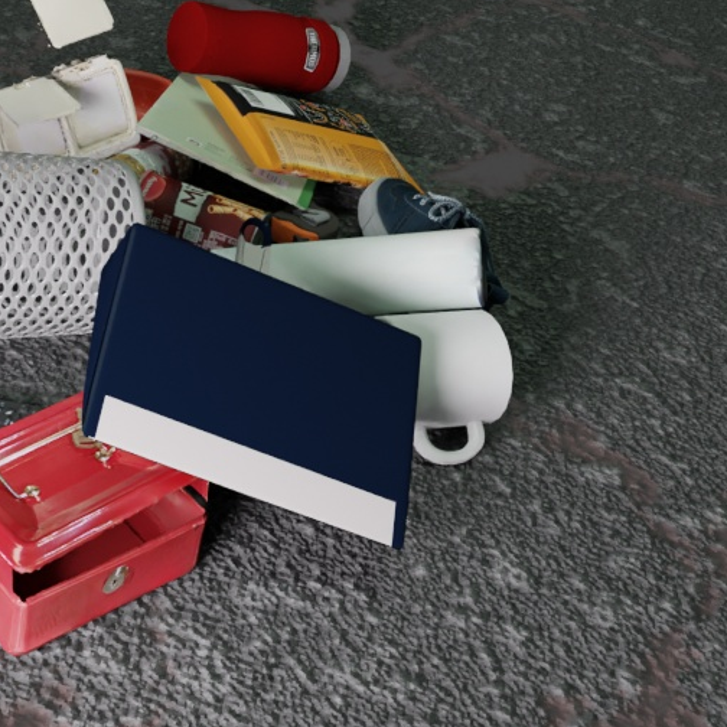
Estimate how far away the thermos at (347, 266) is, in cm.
110.6
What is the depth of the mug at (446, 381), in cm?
104.8
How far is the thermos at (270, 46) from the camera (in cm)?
146.1
